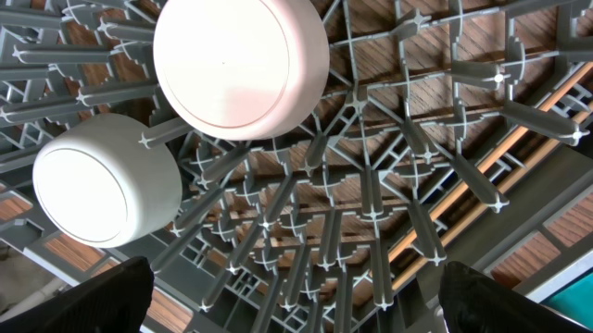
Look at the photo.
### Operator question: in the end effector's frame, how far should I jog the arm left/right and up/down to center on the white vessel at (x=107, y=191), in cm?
14.1 cm left, 4.2 cm down.

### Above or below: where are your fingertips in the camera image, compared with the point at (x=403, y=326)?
Above.

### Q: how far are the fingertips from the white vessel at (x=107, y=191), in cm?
19.1 cm.

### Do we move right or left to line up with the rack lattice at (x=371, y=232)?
Right.

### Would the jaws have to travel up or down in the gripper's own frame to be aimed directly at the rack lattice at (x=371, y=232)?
Down.

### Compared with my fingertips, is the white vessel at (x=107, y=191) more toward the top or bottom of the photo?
Top.

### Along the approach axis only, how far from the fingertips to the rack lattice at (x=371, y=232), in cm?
16.4 cm.

